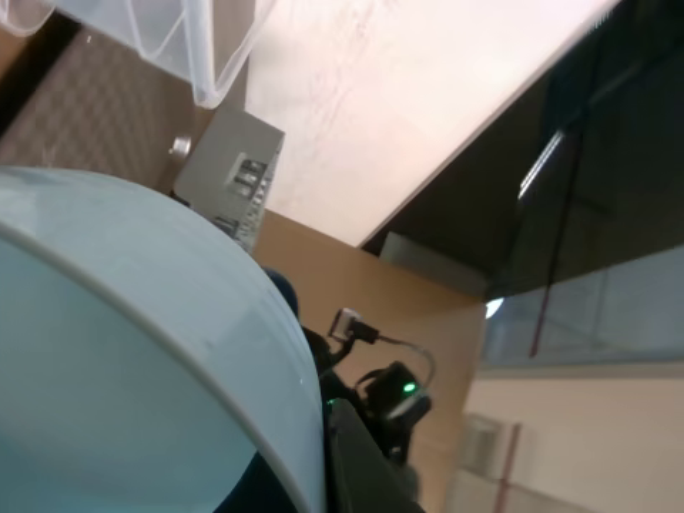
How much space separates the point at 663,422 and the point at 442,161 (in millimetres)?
2146

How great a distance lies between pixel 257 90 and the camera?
77.1 cm

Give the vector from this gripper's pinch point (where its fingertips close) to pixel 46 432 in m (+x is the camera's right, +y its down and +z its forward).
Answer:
(-0.071, 0.013, 0.022)

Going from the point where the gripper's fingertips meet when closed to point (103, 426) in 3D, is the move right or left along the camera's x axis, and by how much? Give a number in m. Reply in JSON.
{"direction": "left", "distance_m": 0.058}

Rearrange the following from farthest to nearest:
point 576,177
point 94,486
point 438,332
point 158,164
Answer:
point 576,177
point 438,332
point 158,164
point 94,486

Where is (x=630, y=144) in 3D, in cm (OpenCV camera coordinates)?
(152.8, -59.5, 254.5)

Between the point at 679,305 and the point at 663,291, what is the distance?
104 mm

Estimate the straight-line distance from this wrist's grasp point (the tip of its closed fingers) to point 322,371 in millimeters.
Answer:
445

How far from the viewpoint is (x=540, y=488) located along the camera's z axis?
2.821 m

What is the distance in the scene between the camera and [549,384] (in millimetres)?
2936

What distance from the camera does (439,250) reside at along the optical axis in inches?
61.41

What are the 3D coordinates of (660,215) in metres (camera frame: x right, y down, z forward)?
(1.556, -0.199, 2.356)

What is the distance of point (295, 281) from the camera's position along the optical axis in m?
1.230

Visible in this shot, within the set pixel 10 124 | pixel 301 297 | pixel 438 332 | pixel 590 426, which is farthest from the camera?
pixel 590 426

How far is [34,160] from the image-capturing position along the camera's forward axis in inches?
10.41

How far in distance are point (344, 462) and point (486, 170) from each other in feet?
3.920

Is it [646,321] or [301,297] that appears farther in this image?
[646,321]

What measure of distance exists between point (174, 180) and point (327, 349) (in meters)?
0.289

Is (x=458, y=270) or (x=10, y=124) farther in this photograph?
(x=458, y=270)

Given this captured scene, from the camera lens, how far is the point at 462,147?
0.751 m

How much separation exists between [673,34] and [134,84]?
9.551ft

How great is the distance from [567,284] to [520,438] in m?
1.062

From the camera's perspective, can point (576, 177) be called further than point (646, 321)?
Yes

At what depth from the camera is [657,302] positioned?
233.0cm

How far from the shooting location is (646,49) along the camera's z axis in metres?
2.537

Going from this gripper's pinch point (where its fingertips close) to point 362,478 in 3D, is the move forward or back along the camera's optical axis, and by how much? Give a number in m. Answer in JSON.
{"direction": "back", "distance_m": 0.034}

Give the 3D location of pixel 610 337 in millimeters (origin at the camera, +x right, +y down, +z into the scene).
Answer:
(1442, 435, 2576)
